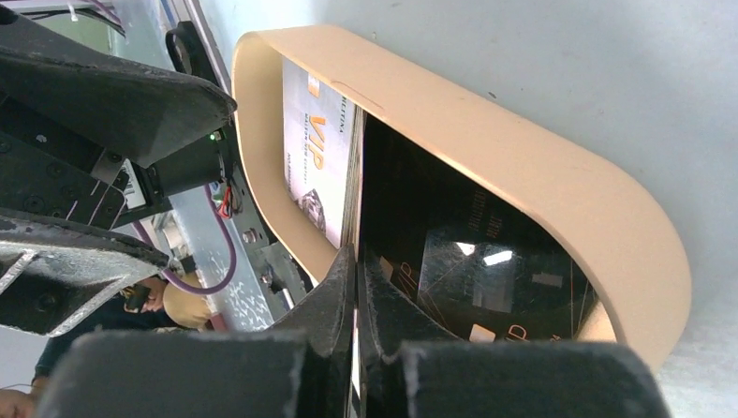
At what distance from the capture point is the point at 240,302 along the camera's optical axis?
545 millimetres

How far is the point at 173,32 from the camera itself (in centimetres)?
32.1

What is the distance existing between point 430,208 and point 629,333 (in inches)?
3.01

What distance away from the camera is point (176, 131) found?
138 millimetres

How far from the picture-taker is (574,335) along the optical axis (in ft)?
0.408

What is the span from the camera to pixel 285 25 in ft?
0.715

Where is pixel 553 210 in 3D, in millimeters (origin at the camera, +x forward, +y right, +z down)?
(84, 38, 0)

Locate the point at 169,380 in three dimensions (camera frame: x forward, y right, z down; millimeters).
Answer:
(30, -15, 13)

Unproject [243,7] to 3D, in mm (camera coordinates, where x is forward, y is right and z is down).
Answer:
(250, -79, -126)

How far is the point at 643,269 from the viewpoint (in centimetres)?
8.6

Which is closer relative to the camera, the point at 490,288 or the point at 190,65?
the point at 490,288

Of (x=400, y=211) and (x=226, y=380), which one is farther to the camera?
(x=400, y=211)

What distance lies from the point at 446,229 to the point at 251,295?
38.6 cm

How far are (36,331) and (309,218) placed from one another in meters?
0.119

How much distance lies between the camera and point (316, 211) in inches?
8.00

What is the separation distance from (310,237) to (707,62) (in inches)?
6.48

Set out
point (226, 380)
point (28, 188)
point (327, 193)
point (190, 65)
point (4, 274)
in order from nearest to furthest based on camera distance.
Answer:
point (226, 380) → point (4, 274) → point (28, 188) → point (327, 193) → point (190, 65)

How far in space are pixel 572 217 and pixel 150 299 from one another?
0.937 metres

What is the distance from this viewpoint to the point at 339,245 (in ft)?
0.642

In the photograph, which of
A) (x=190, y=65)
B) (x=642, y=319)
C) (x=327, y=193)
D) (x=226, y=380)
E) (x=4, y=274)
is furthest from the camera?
(x=190, y=65)

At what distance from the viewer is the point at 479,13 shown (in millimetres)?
125

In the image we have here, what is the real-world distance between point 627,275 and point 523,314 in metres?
0.056

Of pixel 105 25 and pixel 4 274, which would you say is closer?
pixel 4 274
